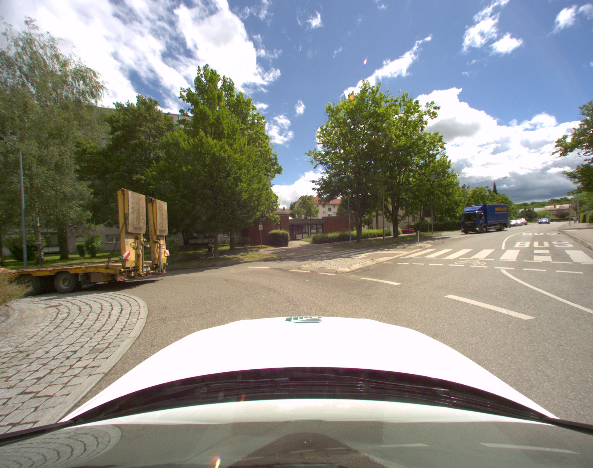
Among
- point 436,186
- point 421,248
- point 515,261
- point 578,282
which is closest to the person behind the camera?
point 578,282

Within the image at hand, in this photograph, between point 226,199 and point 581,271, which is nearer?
point 581,271

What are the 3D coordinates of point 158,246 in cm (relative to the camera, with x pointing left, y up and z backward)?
(594, -56, -925)

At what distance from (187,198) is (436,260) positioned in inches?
544

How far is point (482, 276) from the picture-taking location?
6506mm

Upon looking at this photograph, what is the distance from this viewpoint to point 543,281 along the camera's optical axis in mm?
5662

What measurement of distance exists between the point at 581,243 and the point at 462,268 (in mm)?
10957

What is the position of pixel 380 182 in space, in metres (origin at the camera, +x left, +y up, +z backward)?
(-8.35, 5.19, -23.25)

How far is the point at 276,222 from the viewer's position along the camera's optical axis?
25.7m

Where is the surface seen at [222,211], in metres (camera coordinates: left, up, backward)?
(5.66, 1.49, -16.06)

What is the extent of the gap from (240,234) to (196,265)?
91.0 feet

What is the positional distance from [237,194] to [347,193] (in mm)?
12477

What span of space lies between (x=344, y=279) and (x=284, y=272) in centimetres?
323

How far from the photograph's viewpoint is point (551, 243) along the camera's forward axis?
13091mm

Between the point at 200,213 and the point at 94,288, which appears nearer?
the point at 94,288

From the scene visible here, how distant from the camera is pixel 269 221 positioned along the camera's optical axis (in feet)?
98.0

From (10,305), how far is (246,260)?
11016 millimetres

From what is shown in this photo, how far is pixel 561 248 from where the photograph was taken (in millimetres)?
11238

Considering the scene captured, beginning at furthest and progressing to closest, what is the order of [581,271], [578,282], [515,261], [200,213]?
1. [200,213]
2. [515,261]
3. [581,271]
4. [578,282]

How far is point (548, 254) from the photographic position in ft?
31.7

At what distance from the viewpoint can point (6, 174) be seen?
589 inches

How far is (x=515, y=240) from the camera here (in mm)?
16733

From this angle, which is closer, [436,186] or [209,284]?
[209,284]
